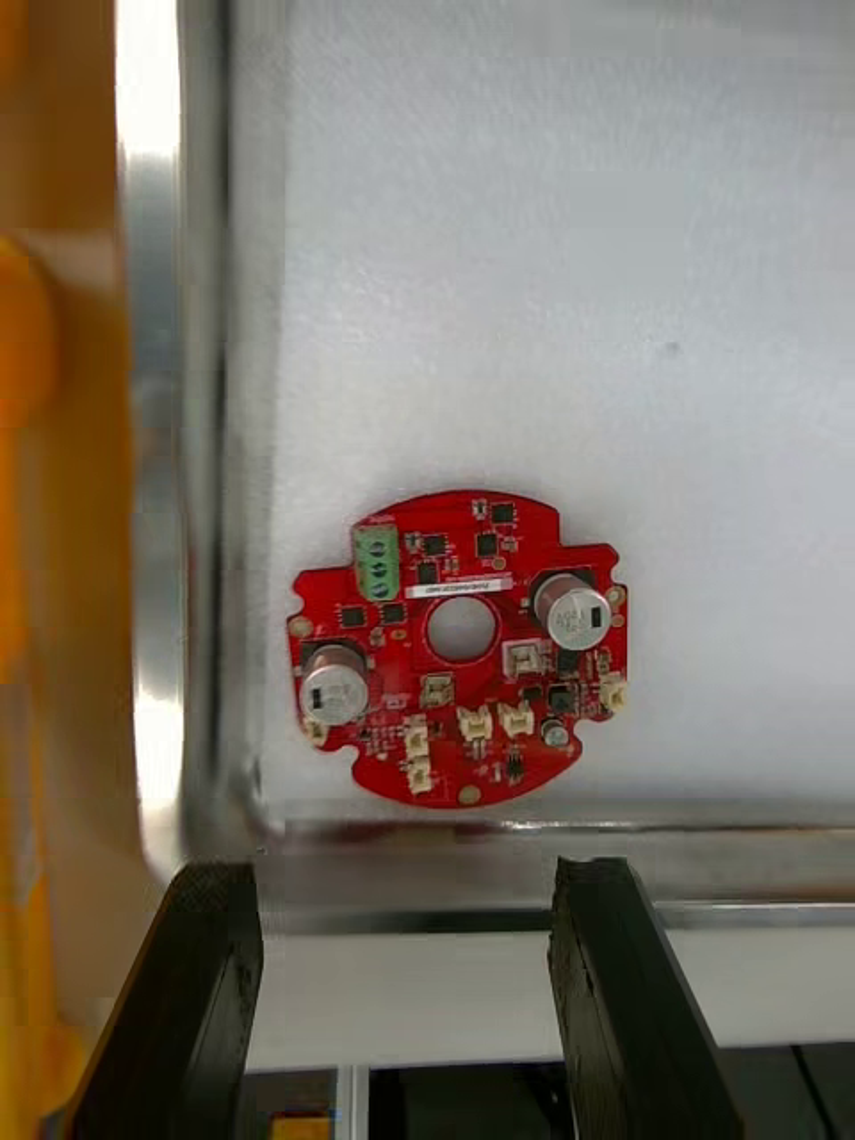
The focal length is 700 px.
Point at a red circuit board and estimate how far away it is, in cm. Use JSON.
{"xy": [414, 706], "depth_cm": 18.9}
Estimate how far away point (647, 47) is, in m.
0.147
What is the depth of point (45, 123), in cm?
14.1
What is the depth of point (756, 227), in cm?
16.4
